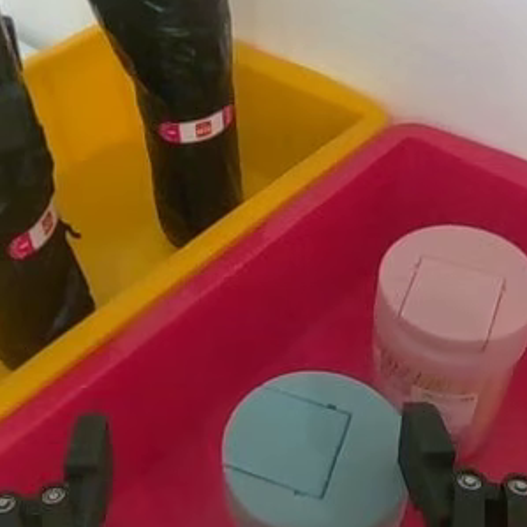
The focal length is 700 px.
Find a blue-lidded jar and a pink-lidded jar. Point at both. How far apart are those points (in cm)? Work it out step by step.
Blue-lidded jar: pixel (314, 487), depth: about 17.2 cm
Pink-lidded jar: pixel (455, 311), depth: about 20.8 cm
Difference across the image: about 6.3 cm
Depth difference = 20.8 - 17.2 = 3.6 cm
Distance = sqrt(difference across the image^2 + depth difference^2) = sqrt(6.3^2 + 3.6^2) = 7.3 cm
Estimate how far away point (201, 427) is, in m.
0.274
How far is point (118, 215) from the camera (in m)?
0.370
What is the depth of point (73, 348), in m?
0.224
